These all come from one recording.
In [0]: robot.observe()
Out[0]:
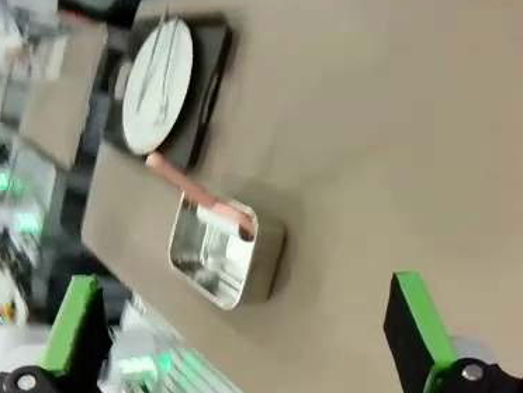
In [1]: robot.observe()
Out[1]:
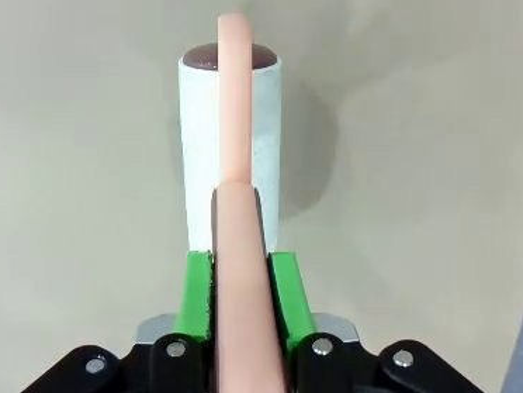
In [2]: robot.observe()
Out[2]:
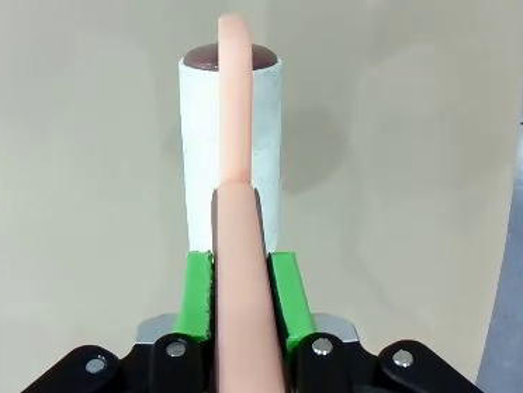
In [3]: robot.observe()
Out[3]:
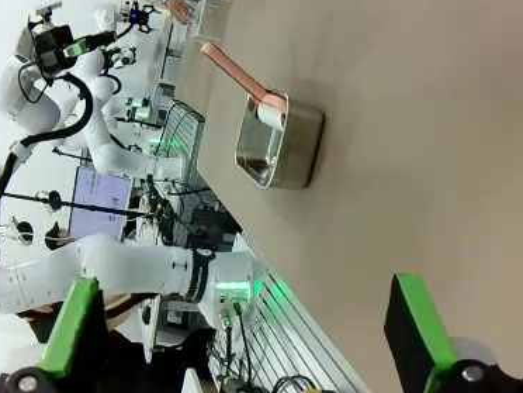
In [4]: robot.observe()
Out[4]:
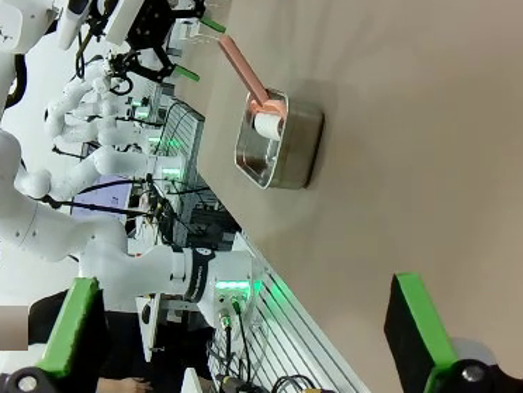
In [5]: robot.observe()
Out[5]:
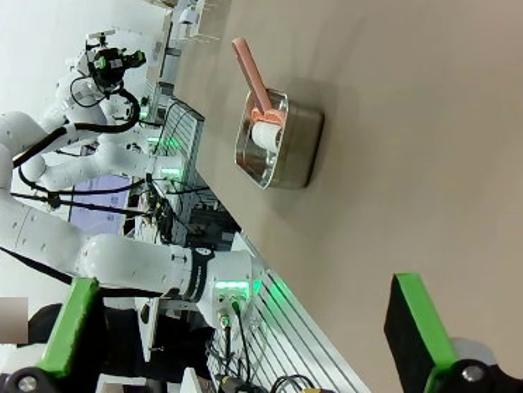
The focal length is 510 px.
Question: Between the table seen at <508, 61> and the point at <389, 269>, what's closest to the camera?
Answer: the table seen at <508, 61>

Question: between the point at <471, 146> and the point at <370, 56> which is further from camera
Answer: the point at <370, 56>

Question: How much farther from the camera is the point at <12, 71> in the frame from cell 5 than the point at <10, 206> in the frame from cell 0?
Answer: 197.3 cm

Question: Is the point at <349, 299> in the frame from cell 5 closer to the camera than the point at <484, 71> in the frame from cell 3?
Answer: no

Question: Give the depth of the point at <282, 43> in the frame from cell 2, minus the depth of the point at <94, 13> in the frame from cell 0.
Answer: -192.6 cm

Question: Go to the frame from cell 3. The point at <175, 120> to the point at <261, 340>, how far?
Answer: 203.6 cm

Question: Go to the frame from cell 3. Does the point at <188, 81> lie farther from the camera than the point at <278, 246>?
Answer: yes

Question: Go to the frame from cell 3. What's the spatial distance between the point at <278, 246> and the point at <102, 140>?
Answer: 164.4 cm

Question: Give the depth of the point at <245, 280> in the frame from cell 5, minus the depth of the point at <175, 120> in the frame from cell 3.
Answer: -175.5 cm

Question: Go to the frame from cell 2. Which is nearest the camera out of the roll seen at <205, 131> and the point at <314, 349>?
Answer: the point at <314, 349>

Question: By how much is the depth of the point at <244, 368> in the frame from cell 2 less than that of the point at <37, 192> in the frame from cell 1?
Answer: 23.5 cm

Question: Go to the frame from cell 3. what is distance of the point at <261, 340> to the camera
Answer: 109.4 cm

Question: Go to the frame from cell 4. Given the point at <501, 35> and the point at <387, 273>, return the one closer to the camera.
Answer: the point at <501, 35>

